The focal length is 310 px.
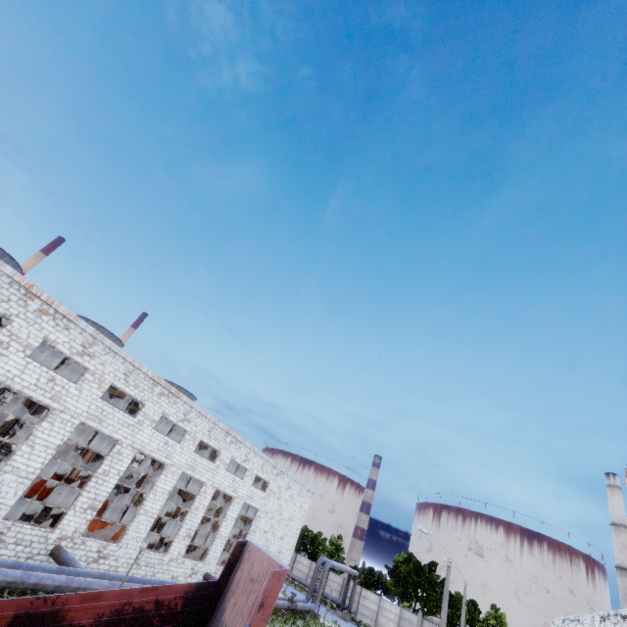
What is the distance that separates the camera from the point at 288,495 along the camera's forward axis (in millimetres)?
36281

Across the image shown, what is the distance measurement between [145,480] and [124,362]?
94.3 ft

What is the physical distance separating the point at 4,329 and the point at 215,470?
18.4 meters

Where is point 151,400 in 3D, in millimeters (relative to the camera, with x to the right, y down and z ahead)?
(-11297, 6041, 21844)

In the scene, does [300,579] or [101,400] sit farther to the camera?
[300,579]

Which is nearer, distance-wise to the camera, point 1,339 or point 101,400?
point 1,339

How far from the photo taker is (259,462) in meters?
31.7

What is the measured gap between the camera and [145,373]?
21.2 meters

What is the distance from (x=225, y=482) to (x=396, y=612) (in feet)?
118

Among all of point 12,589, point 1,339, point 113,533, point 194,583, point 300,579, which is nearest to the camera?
point 194,583

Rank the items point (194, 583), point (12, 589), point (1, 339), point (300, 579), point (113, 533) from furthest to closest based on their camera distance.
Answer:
point (300, 579), point (113, 533), point (1, 339), point (12, 589), point (194, 583)

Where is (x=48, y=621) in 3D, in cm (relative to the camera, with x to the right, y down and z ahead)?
(-630, 732, 745)

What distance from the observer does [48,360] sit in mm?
31469

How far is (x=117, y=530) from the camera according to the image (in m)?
23.0

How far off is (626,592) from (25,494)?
393 ft

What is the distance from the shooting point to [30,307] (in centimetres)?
1617

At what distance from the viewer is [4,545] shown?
51.1ft

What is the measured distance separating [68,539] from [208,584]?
14.8 metres

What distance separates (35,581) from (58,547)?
5.11m

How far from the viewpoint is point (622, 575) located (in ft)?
248

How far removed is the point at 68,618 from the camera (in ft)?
25.0

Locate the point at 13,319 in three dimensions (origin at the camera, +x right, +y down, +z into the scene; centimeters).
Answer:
(-1495, 32, 1561)

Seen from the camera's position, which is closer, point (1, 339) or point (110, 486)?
point (1, 339)
